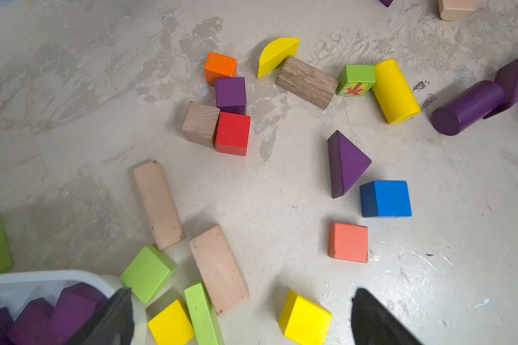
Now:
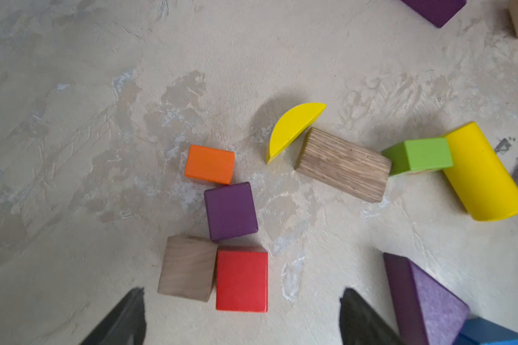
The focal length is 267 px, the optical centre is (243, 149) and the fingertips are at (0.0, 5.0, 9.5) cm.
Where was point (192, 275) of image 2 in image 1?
[202, 122]
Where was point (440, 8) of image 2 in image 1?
out of view
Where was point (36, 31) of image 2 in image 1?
out of view
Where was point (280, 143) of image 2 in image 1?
[265, 59]
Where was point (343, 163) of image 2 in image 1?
[307, 78]
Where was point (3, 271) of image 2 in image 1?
[81, 122]
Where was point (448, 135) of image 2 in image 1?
[376, 64]
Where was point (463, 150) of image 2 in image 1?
[383, 74]
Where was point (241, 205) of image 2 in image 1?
[237, 89]
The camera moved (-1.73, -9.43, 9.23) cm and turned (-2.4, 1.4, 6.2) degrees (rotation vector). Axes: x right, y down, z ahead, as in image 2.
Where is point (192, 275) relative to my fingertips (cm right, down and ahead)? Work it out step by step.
Same point in image 1: (202, 122)
Lens distortion: small
With the camera's turn undone = (202, 122) rotated by (2.4, -1.4, -6.2) degrees = (192, 116)
Parallax in y = 116 − 275 = -159 px
Pixels from centre = 116 − 149 = -33 px
Depth = (focal length × move down − pixels from centre × move ahead) ÷ parallax = (267 × (-9.43) − (-33) × 9.23) ÷ (-159) = (-2517.81 − (-304.59)) ÷ (-159) = -2213.22 ÷ (-159) = 13.9 cm
Right of the camera ≈ -2.7 cm
Down from the camera ≈ 6.2 cm
From the fingertips = (right, down, depth) − fingertips = (-2.7, 6.2, 13.9) − (0.0, 5.0, 9.5) = (-2.7, 1.2, 4.4) cm
Would closing now pinch that exact spot? no
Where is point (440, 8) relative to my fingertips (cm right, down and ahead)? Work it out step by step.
Same point in image 1: out of view, so can't triangulate
Depth ≈ 20.5 cm
Right of the camera ≈ 15.3 cm
Down from the camera ≈ -10.2 cm
From the fingertips = (right, down, depth) − fingertips = (15.3, -10.2, 20.5) − (0.0, 5.0, 9.5) = (15.3, -15.2, 11.0) cm
Would closing now pinch that exact spot? no
